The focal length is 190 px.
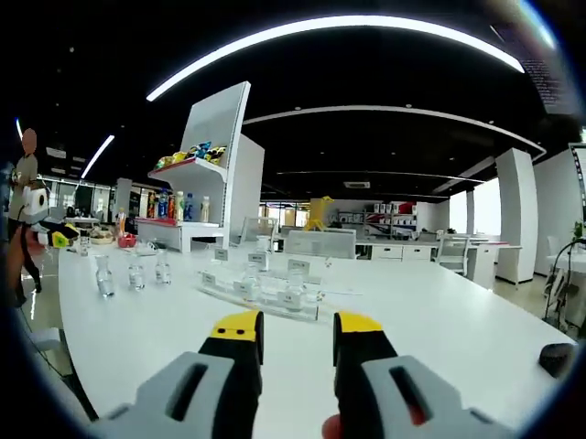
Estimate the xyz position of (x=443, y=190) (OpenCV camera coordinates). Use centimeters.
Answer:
(453.5, -94.3, 483.7)

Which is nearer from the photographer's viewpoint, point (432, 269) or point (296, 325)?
point (296, 325)

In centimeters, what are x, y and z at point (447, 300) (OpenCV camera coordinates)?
(40.8, 22.3, 38.7)

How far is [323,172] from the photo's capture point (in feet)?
17.888

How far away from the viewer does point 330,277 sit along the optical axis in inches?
27.60

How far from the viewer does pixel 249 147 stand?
11.377 feet

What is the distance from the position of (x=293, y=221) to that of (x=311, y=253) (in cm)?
422.1

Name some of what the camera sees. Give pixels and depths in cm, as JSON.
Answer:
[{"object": "rack", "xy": [265, 292], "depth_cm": 40.1}]

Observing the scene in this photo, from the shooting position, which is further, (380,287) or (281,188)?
(281,188)

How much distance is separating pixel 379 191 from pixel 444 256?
12.344ft

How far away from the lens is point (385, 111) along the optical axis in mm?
2601

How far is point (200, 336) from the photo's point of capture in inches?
9.50

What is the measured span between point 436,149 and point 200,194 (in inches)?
175.26

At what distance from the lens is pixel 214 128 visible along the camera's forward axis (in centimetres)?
131.5

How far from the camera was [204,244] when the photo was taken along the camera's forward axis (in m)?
1.299

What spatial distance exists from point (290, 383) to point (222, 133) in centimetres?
150.7

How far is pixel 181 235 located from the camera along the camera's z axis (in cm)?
90.1

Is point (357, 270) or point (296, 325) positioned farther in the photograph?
point (357, 270)
